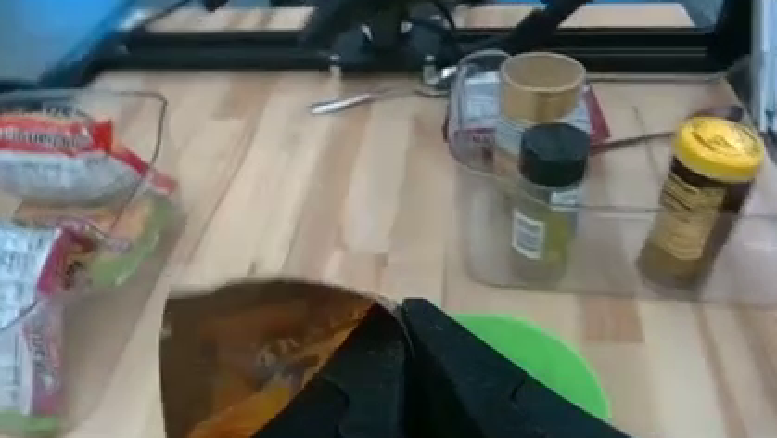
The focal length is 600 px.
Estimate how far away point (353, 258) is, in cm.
47.2
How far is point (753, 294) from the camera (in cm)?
39.3
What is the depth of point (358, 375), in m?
0.075
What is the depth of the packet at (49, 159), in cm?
44.8
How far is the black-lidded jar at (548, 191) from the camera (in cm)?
41.6
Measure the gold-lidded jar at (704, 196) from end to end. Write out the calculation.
True span ≈ 11.2 cm
Edges: (678, 286), (727, 119)
Apparent span = √((727 − 678)² + (286 − 119)²) = 174 px
